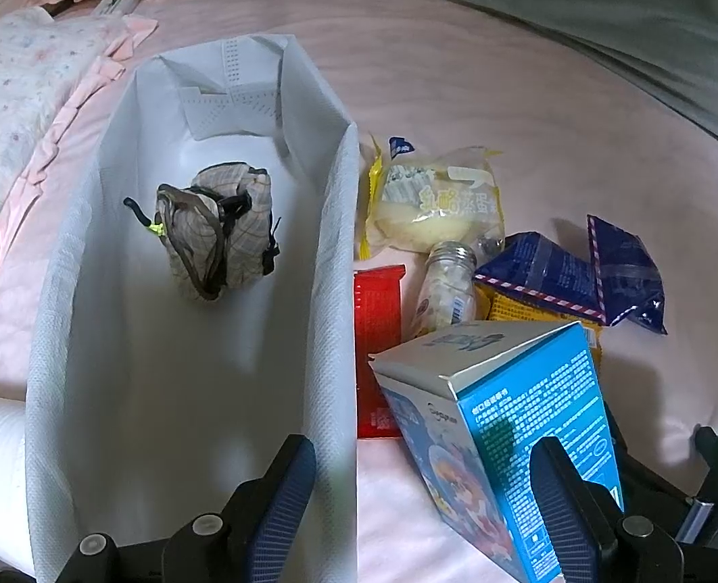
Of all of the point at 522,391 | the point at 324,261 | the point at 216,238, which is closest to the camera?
the point at 522,391

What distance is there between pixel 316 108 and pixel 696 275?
0.325 metres

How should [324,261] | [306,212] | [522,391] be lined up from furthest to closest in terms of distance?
[306,212]
[324,261]
[522,391]

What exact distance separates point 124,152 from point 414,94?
9.70 inches

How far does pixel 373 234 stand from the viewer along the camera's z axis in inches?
10.22

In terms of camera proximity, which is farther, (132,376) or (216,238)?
(132,376)

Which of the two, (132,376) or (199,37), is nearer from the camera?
(132,376)

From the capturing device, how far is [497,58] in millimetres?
386

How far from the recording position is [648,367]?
23.3 centimetres

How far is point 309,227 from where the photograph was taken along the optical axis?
0.861ft

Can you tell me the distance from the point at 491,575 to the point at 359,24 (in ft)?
1.676

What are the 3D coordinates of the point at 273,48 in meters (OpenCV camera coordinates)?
(-0.058, -0.151, 0.224)

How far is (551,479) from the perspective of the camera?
8.6cm

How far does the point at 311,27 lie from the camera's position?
0.396 meters

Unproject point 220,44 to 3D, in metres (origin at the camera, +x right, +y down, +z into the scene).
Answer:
(-0.093, -0.157, 0.222)

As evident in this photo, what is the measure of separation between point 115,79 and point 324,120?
0.330m

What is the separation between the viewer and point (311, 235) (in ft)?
0.852

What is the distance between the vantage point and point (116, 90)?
0.349 meters

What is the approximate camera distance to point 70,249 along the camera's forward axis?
0.499 ft

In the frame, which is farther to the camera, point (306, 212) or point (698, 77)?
point (698, 77)

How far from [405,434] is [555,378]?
8.5 cm

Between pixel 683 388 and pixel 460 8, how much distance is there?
503 mm

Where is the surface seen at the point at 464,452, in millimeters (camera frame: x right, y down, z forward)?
(35, 54, 130)
